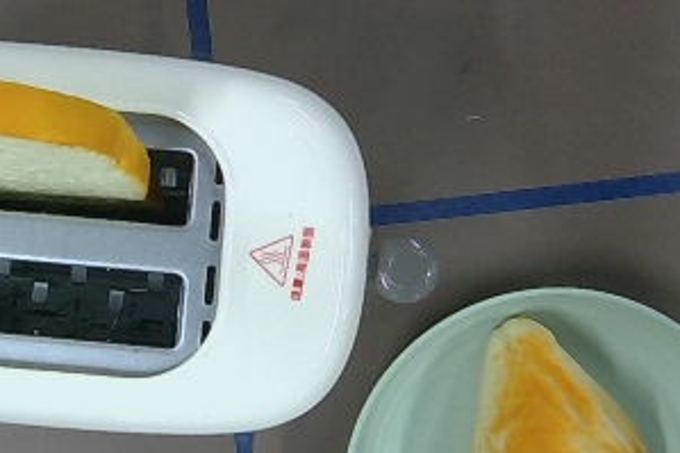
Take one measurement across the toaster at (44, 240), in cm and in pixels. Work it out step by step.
Actual size ≈ 12.9 cm
Edge pixels: (29, 425), (60, 48)
Size in pixels = √((60 - 29)² + (425 - 48)²) = 378 px
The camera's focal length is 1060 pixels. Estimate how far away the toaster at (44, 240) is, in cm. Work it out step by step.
Distance from the camera = focal length · actual size / size in pixels = 1060 · 12.9 / 378 = 36.2 cm
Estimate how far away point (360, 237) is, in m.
0.359
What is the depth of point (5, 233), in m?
0.361
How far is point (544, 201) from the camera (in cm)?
51.6
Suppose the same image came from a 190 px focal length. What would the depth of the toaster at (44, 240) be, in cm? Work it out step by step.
Distance from the camera = focal length · actual size / size in pixels = 190 · 12.9 / 378 = 6.5 cm
